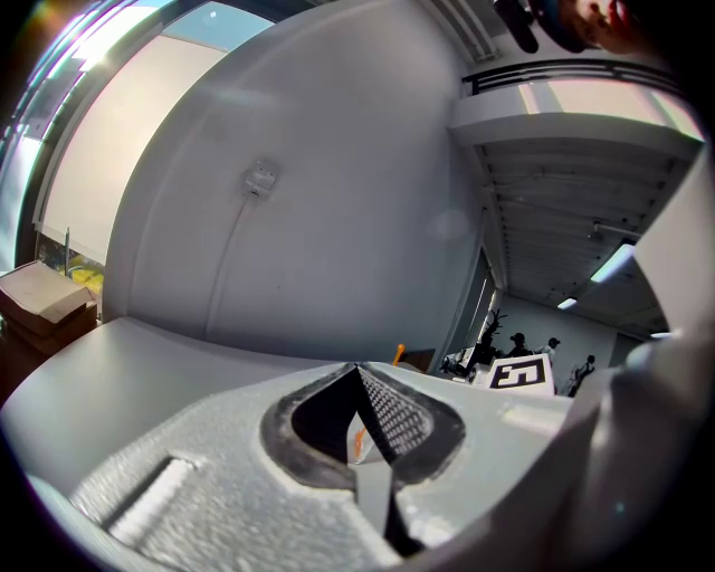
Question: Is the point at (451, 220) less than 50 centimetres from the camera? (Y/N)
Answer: N

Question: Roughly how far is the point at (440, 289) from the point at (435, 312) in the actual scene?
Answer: About 186 millimetres, straight-line.

